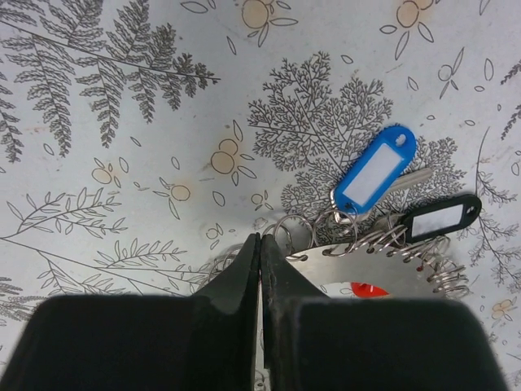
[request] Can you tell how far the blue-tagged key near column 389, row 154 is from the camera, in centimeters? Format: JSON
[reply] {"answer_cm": 14.8}
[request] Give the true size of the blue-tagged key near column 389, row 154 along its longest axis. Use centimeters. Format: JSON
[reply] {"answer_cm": 4.8}
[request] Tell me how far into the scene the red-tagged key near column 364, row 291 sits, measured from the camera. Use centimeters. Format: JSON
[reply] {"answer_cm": 18.4}
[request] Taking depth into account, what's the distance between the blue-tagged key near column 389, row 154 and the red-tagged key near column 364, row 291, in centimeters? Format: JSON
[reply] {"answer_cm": 8.3}
